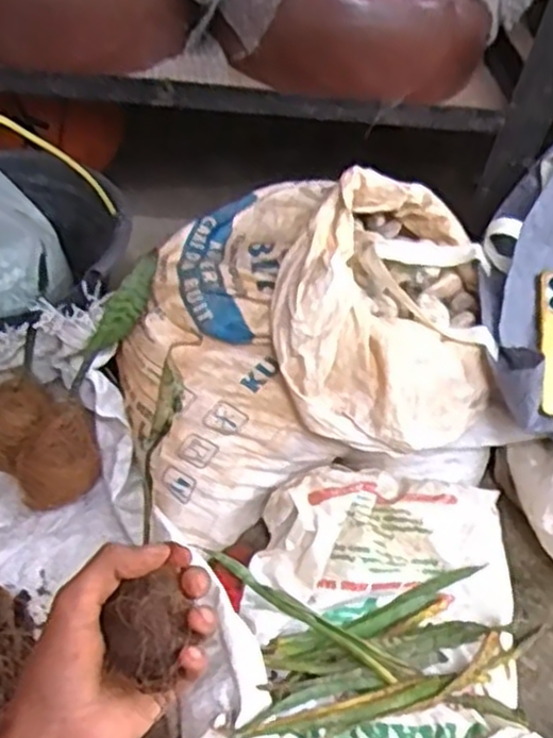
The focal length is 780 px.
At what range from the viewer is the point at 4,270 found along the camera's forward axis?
2.688 feet

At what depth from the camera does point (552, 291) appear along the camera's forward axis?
890 mm

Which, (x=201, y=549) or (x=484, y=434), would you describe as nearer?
(x=201, y=549)

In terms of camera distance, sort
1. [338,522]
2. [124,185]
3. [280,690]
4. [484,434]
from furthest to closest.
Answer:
[124,185] > [484,434] > [338,522] > [280,690]

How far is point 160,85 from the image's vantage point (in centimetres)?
85.9

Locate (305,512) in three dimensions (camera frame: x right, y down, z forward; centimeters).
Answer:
(2.9, 14.4, 77.9)

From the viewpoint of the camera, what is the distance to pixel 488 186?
988 millimetres

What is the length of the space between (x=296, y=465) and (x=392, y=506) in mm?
124

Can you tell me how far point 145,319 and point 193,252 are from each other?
10.0 cm

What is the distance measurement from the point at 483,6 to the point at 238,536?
632mm

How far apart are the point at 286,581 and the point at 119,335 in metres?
0.302

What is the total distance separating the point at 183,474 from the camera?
2.601ft

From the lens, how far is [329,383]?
745 millimetres

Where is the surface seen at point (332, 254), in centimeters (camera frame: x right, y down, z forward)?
(5.2, -10.5, 74.8)

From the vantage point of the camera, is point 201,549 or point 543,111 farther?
point 543,111

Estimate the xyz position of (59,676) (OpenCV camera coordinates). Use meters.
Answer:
(-0.106, 0.150, 0.370)

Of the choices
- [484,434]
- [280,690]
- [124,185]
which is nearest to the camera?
[280,690]

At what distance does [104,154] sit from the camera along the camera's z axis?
117.7 cm

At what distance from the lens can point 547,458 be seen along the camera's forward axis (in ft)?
2.836

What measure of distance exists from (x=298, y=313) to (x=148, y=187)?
645 mm

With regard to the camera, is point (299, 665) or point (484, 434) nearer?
point (299, 665)

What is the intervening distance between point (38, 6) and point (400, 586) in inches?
27.81

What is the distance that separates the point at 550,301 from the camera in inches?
34.89
